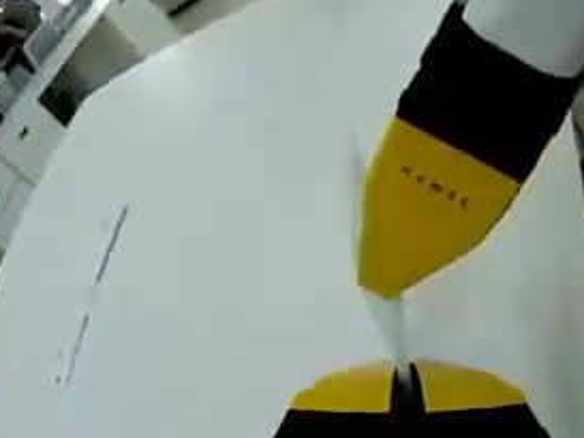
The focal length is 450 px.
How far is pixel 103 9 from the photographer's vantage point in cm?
277.1

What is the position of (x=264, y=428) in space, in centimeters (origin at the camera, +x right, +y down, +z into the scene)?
(-2.8, 16.0, 32.1)

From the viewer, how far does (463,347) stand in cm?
26.1

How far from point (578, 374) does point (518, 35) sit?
8.93 inches

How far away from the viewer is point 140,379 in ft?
1.438

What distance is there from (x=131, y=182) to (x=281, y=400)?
18.49 inches

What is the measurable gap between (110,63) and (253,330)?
3.276m

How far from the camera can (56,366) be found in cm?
56.4

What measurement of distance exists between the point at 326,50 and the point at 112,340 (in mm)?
444

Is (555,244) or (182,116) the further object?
(182,116)

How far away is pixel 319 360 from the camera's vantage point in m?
0.323

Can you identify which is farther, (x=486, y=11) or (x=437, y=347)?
(x=437, y=347)

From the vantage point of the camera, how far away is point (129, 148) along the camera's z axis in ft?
2.509

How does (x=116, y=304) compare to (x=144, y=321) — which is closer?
(x=144, y=321)

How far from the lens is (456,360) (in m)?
0.260

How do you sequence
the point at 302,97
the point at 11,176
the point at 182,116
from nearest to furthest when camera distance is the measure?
1. the point at 302,97
2. the point at 182,116
3. the point at 11,176

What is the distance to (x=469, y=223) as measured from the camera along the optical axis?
0.083 metres

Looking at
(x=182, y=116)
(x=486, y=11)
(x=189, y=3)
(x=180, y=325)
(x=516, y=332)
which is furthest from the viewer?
(x=189, y=3)

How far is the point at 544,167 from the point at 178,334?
0.361m

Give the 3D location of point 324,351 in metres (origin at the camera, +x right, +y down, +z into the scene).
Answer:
(0.020, 0.098, 0.324)

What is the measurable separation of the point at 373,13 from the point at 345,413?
0.539m

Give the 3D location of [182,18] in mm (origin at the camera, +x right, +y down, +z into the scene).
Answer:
(-1133, -1866, 3998)

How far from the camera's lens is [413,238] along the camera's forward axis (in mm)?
91
